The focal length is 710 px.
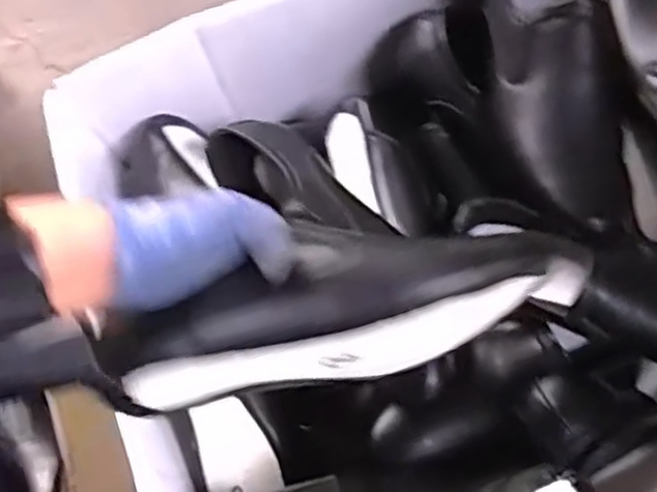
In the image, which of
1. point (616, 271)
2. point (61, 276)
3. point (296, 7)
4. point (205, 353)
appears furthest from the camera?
point (296, 7)

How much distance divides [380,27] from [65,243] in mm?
454

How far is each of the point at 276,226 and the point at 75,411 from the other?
0.62 meters

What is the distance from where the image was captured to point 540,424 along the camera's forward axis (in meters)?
0.54

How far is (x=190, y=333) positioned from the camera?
0.43m

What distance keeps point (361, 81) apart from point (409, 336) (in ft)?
1.30

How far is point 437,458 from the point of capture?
606mm

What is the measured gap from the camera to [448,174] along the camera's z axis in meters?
0.69

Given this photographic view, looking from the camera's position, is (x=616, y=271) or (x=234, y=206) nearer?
(x=234, y=206)

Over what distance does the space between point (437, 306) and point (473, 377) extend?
192 mm

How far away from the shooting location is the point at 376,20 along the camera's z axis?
2.416 ft

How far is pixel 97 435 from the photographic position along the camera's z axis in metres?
0.94

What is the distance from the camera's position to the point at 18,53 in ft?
4.96

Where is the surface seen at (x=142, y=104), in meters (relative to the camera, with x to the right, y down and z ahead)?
(-0.179, -0.136, 0.738)

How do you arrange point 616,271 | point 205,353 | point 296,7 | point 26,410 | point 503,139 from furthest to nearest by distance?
point 26,410 > point 296,7 > point 503,139 > point 616,271 > point 205,353

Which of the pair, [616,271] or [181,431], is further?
[181,431]

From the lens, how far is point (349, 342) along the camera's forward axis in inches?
17.72

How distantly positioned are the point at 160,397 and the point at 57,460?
557mm

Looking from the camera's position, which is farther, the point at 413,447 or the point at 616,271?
the point at 413,447

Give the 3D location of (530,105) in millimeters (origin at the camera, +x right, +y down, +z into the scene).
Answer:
(168, -116, 594)

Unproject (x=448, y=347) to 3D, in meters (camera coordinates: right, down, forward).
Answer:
(0.082, 0.070, 0.479)

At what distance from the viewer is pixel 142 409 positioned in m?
0.46

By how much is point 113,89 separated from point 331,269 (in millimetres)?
361
